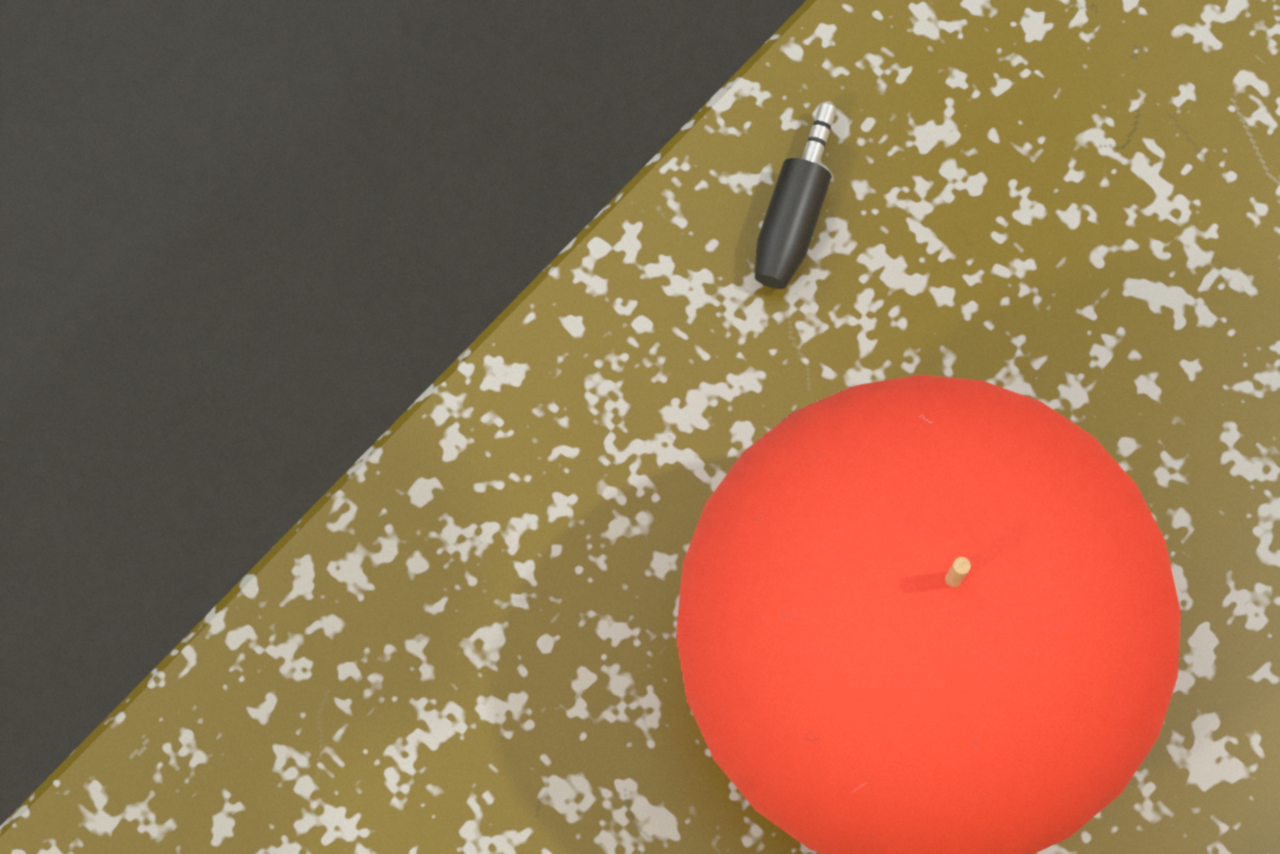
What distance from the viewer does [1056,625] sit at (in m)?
0.36

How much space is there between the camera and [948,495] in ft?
1.19

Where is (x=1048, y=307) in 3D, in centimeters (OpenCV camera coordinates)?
(7.8, -2.3, 44.8)

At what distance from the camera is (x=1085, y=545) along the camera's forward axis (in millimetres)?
362

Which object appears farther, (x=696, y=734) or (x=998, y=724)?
(x=696, y=734)

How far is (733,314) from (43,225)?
1.05m

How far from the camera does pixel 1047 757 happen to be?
0.36 meters

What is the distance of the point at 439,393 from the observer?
0.44m

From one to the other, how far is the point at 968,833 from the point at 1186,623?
87 millimetres

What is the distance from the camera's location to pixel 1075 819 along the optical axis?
372mm

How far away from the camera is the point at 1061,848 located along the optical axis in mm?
421

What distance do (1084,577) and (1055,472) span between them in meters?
0.02

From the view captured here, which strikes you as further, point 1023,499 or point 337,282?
point 337,282

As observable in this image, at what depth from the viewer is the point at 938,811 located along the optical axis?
1.184ft

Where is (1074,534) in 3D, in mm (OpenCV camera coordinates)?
(67, 17, 362)

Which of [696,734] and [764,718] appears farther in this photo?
[696,734]

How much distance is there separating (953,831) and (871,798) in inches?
0.56
